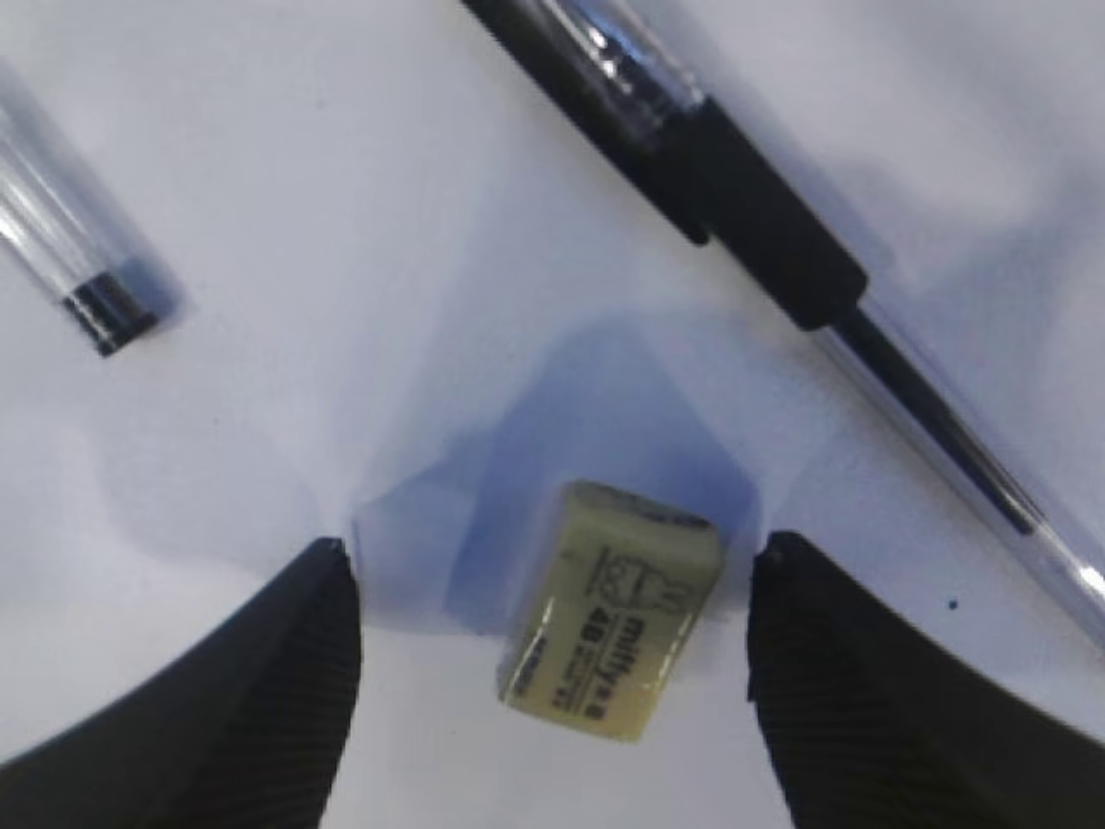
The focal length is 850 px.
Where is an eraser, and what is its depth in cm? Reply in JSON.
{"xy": [612, 612], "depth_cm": 11.4}
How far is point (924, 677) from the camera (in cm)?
8.1
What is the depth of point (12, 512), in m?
0.13
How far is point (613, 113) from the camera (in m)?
0.10
